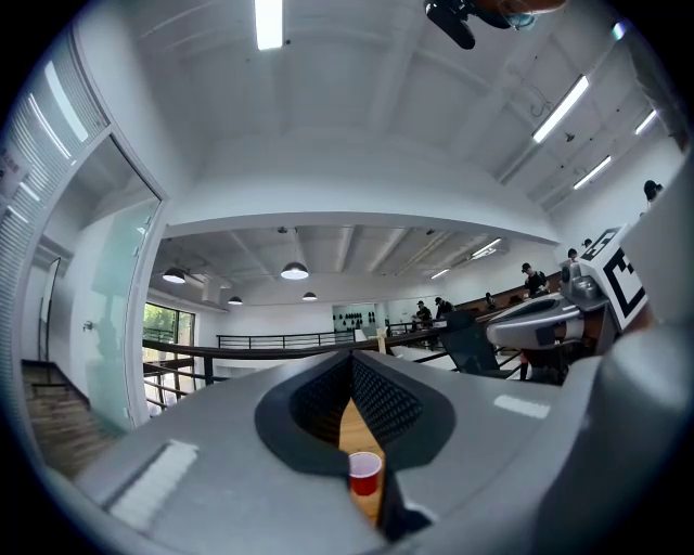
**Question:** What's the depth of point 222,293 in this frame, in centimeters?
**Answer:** 608.5 centimeters

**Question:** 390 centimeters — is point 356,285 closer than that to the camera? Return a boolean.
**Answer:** False

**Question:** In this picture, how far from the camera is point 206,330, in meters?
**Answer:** 5.147 meters

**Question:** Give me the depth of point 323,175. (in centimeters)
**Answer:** 164.1 centimeters

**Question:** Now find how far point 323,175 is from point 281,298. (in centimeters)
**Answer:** 585.1 centimeters

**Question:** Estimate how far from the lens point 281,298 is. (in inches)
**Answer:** 253.9 inches

